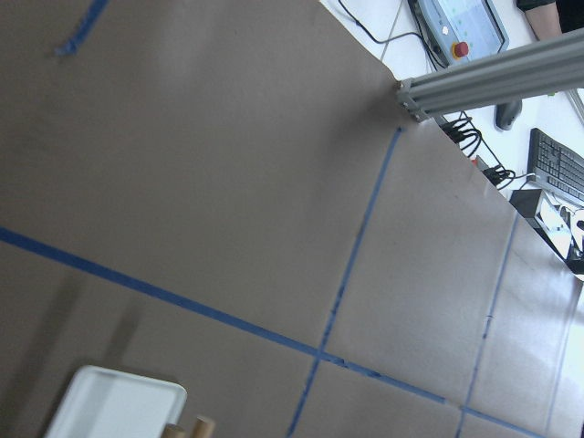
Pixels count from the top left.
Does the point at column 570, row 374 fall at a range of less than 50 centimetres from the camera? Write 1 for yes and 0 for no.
0
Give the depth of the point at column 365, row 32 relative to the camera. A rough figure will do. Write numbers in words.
Seventy-three centimetres.
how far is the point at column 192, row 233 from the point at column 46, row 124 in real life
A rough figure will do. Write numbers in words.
Sixteen centimetres.
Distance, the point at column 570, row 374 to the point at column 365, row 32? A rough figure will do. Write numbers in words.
Ninety-nine centimetres.
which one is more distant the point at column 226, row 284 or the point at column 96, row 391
The point at column 226, row 284.
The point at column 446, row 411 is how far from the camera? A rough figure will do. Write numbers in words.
Seventy-two centimetres.
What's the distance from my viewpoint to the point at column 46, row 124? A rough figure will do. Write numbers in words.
Thirty-five centimetres.
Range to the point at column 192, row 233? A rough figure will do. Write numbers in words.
Forty-three centimetres.
